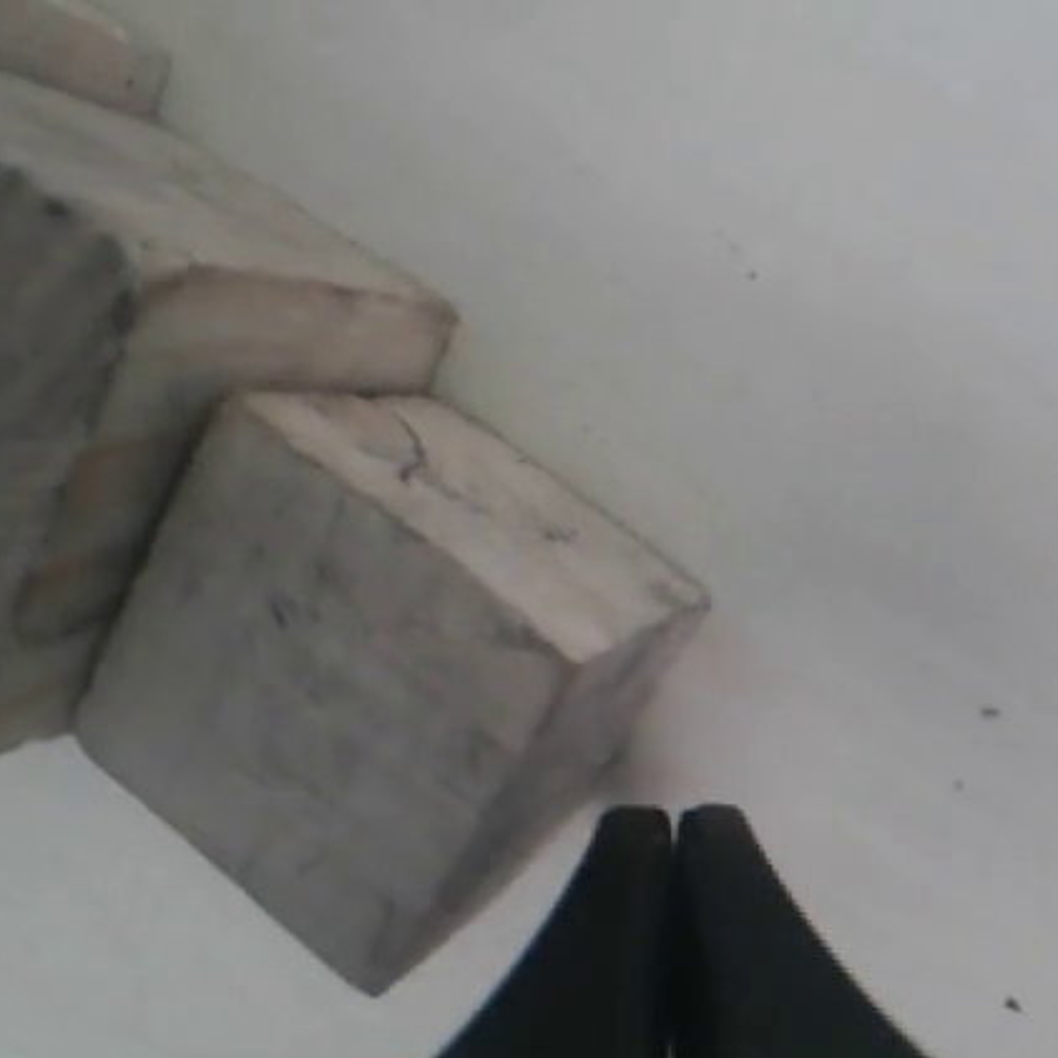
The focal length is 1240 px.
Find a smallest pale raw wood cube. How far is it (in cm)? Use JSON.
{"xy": [388, 652], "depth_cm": 10.5}
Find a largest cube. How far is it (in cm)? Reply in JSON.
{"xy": [81, 277], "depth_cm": 9.8}
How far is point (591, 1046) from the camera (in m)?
0.077
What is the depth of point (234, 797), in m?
0.112
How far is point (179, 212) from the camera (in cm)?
11.2
